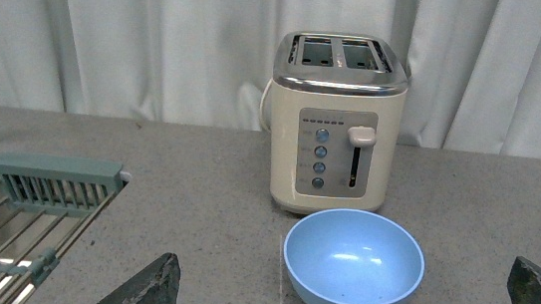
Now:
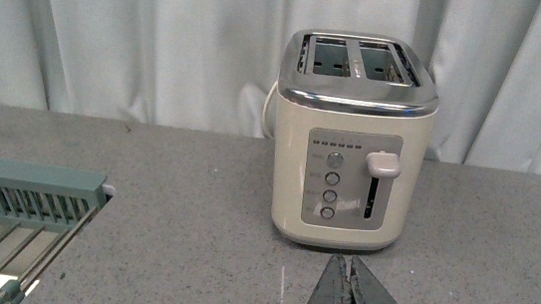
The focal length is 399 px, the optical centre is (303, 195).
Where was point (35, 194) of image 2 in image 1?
[59, 183]
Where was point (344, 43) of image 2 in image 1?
[329, 41]
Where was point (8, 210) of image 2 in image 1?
[35, 199]
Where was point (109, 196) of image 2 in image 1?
[125, 182]
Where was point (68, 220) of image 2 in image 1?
[88, 206]
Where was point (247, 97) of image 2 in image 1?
[245, 94]
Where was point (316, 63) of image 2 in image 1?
[305, 59]
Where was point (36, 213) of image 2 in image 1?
[60, 201]
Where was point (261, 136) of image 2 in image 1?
[259, 129]
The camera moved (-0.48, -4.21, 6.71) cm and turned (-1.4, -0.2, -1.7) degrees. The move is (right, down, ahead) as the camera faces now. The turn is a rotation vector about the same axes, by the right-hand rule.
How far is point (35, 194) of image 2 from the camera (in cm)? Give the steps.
Match in image 1: (59, 183)
Lens distortion: small
Without the rotation = (59, 183) rotated by (1.4, 0.2, 1.7) degrees = (61, 166)
Parallax in y = 166 − 194 = -28 px
Pixels from centre = 166 − 195 = -29 px
Depth = (focal length × move down − pixels from centre × move ahead) ÷ parallax = (399 × (-4.21) − (-29) × 6.71) ÷ (-28) = (-1679.79 − (-194.59)) ÷ (-28) = -1485.2 ÷ (-28) = 53.0 cm
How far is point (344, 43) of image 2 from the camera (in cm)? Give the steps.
Match in image 1: (329, 41)
Lens distortion: small
Without the rotation = (329, 41) rotated by (1.4, 0.2, 1.7) degrees = (335, 31)
Parallax in y = 31 − 43 = -12 px
Pixels from centre = 31 − 195 = -164 px
Depth = (focal length × move down − pixels from centre × move ahead) ÷ parallax = (399 × (-4.21) − (-164) × 6.71) ÷ (-12) = (-1679.79 − (-1100.44)) ÷ (-12) = -579.35 ÷ (-12) = 48.3 cm
